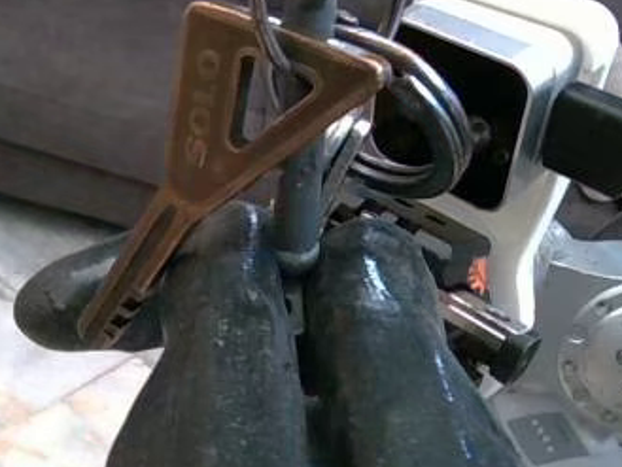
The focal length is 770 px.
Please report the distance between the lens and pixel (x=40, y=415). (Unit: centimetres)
111.5 cm.
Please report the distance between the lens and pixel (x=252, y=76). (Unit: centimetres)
9.1 cm.
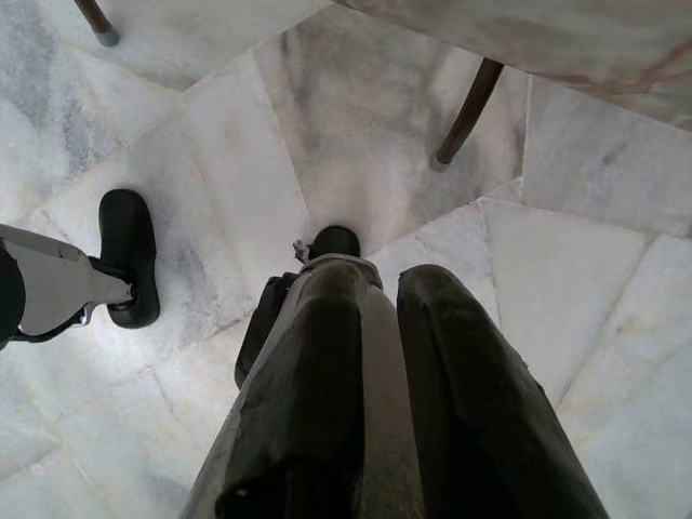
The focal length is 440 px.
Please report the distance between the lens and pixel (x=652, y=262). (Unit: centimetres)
61.1 cm.
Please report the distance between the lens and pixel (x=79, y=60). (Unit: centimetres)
58.7 cm.
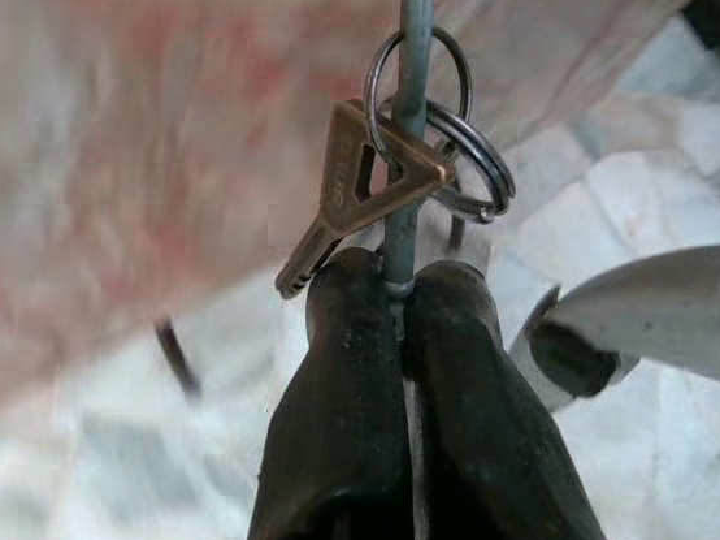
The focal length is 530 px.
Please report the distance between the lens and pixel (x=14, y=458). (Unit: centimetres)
72.7 cm.
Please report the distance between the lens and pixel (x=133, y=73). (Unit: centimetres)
24.6 cm.
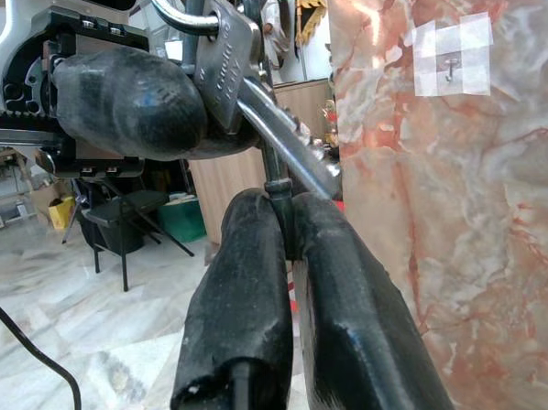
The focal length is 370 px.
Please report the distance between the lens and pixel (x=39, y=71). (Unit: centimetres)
14.4 cm.
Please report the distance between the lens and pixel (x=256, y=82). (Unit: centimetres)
7.8 cm.
